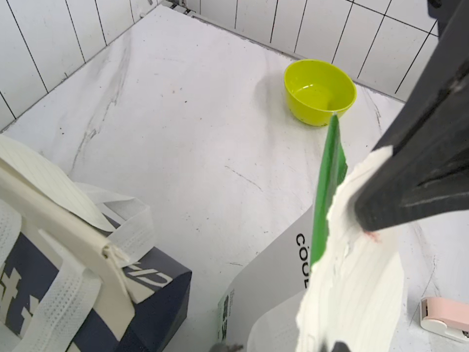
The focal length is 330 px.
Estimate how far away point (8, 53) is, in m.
0.40
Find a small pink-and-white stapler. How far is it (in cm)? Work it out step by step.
Pixel: (458, 321)
Edges: (450, 338), (459, 302)
Span in pixels = √((459 - 450)² + (338 - 302)²) = 37 px
Actual span ≈ 4.2 cm
Distance from the camera = focal length × actual span / span in pixels = 330 × 4.2 / 37 = 37.5 cm
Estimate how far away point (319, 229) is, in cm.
10.5
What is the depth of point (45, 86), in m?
0.46
